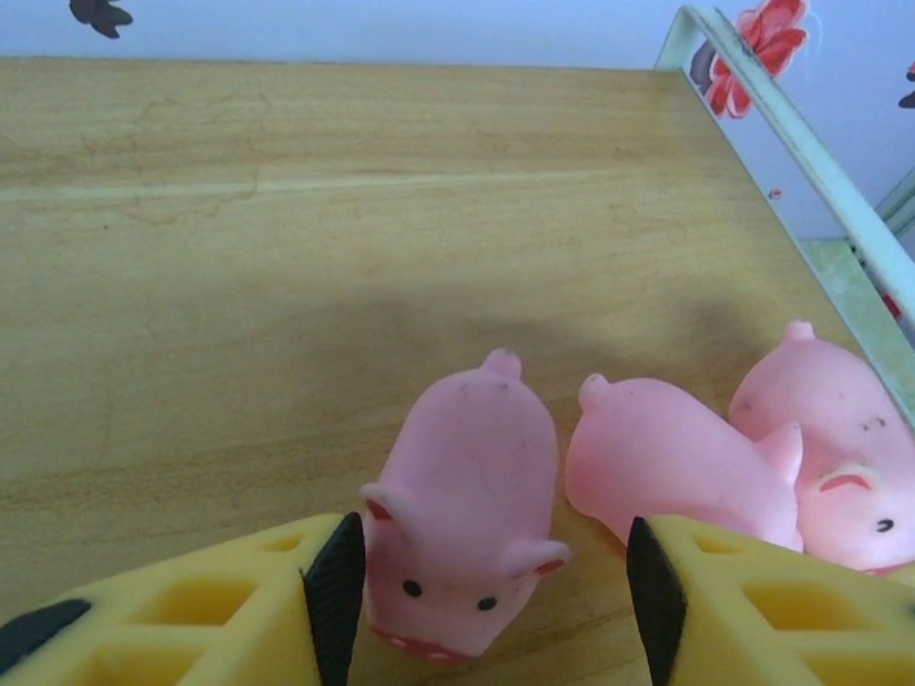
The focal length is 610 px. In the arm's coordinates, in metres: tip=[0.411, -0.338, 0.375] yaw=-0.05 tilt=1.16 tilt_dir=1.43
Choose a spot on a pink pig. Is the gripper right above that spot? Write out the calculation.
Pink pig: pixel (868, 487)
Spot straight below the gripper: (498, 505)
Gap right in the image ~ 0.067 m
Gap up in the image ~ 0.008 m
Image right, in the arm's axes = (cos(yaw), sin(yaw)) = (cos(-0.05), sin(-0.05)) = (0.999, -0.050)
Image up, in the arm's axes = (-sin(yaw), cos(yaw)) = (0.050, 0.999)
Move = gap right * image right + gap up * image up = 0.067 * (0.999, -0.050) + 0.008 * (0.050, 0.999) = (0.067, 0.005) m
Target = tip + move = (0.411, -0.338) + (0.067, 0.005) = (0.478, -0.333) m
Length of the move = sqrt(0.067**2 + 0.005**2) = 0.067 m
Lined up (within 0.02 m)? 0.067 >= 0.02, so no
